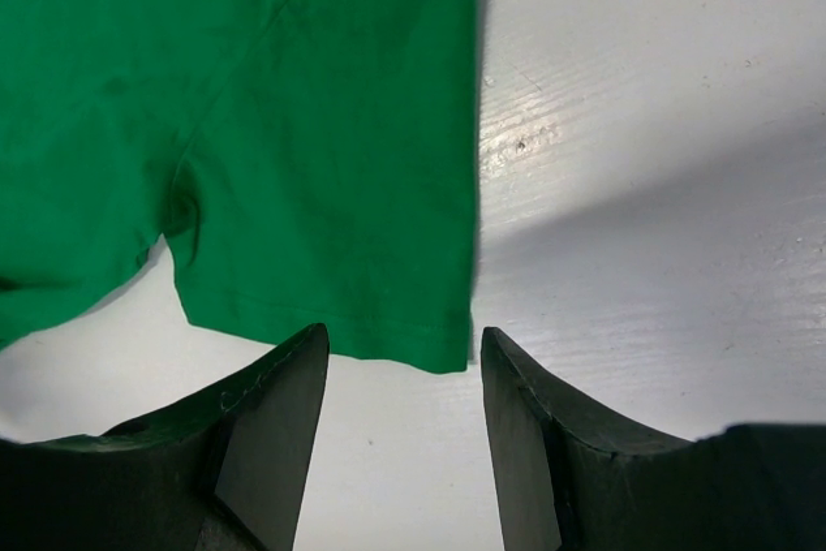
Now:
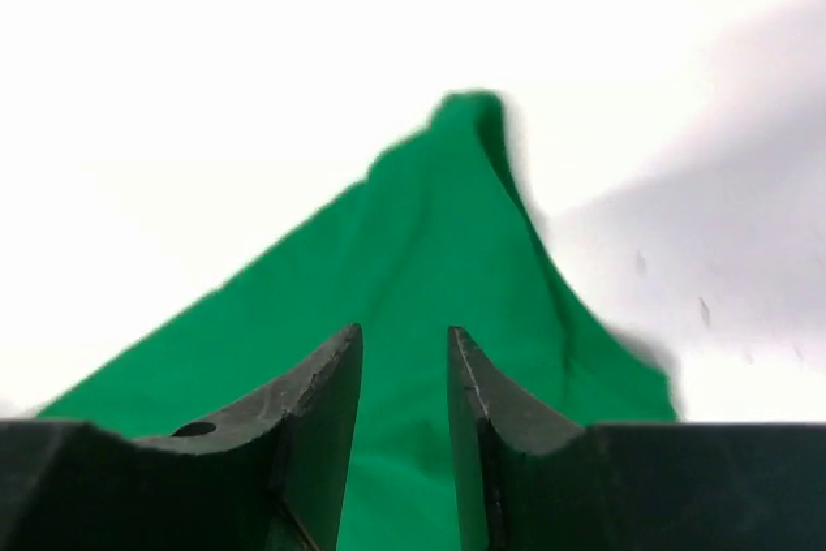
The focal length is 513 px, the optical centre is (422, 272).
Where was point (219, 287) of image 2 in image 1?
out of view
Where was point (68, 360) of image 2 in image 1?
out of view
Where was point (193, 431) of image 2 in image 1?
on the gripper
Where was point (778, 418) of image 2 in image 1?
out of view
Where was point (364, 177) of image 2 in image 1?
out of view
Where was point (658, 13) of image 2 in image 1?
out of view
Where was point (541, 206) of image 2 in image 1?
out of view
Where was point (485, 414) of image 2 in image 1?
on the gripper
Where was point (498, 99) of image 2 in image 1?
out of view
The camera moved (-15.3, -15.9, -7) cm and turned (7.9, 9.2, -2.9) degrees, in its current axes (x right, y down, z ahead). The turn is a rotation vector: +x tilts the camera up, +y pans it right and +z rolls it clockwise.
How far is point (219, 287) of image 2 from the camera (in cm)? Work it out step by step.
Match in image 1: out of view, so can't triangulate
Depth by eye ≈ 31.5 cm
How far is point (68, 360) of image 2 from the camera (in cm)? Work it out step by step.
Match in image 1: out of view, so can't triangulate
Depth by eye ≈ 36.8 cm
